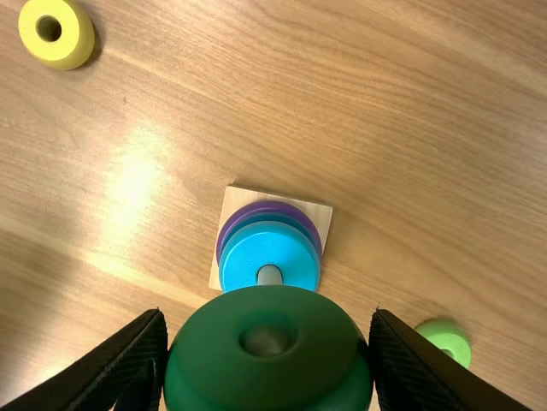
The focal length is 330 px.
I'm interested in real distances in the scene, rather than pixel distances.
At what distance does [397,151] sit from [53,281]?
30.9 cm

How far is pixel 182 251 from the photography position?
27.9 centimetres

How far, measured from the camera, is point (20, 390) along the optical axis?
11.96 inches

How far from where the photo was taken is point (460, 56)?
0.250 m

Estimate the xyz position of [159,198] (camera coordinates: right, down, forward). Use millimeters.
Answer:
(-89, -7, 271)

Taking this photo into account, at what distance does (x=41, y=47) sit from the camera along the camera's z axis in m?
0.231

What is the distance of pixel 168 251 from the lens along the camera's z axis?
10.99 inches

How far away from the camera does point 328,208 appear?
0.835 feet

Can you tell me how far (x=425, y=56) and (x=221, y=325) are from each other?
25.4 centimetres

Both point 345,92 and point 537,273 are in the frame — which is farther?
point 537,273

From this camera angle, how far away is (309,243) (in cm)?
20.3

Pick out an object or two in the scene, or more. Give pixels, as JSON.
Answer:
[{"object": "light green ring", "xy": [453, 343]}, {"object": "dark green ring", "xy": [264, 312]}]

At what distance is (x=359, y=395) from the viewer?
0.077 metres

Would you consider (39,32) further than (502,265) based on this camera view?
No

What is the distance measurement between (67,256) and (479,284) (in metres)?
0.356

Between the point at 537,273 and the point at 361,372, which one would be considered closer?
the point at 361,372

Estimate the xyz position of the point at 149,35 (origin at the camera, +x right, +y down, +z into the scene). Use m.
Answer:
(-0.089, -0.129, 0.247)

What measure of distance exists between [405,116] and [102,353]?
10.18 inches
